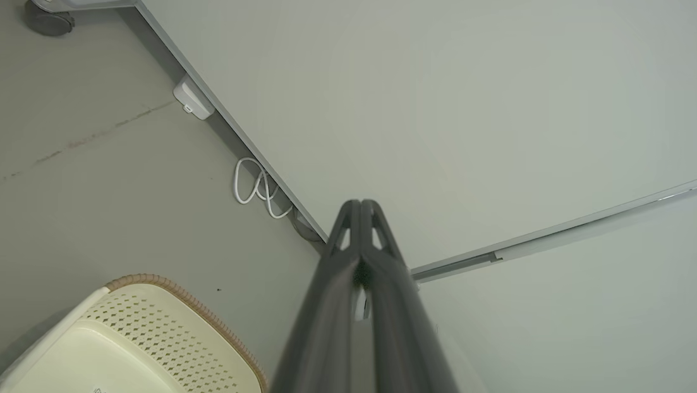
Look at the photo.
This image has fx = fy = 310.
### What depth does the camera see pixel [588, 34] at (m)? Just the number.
0.528

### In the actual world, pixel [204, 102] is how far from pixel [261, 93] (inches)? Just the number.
6.0

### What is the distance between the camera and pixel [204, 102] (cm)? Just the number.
74.2

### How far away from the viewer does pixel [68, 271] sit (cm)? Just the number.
44.1

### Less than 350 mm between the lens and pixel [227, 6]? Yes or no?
no

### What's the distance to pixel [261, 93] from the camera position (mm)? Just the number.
699

